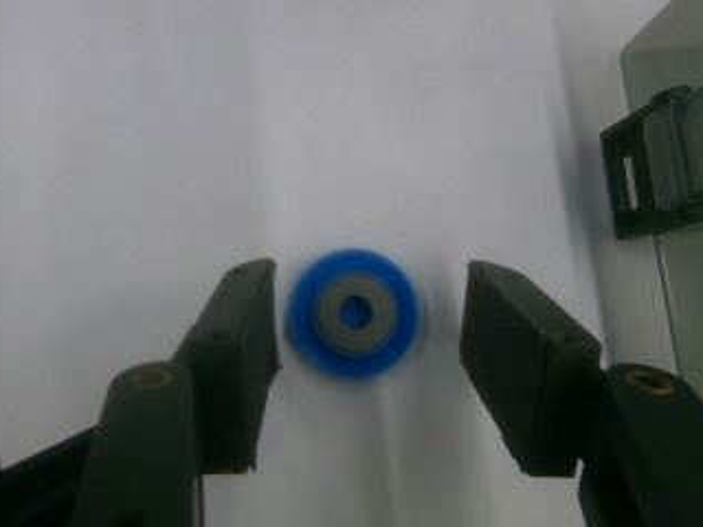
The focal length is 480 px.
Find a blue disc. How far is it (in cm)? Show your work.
Location: (352, 341)
Edges: (307, 360), (399, 268)
Size in the image = √((399 − 307)² + (360 − 268)²) = 130 px
True size ≈ 2.9 cm
Depth = focal length × true size / size in the image = 480 × 2.9 / 130 = 10.7 cm
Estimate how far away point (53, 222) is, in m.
0.117
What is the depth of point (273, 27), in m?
0.124
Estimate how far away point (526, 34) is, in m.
0.125
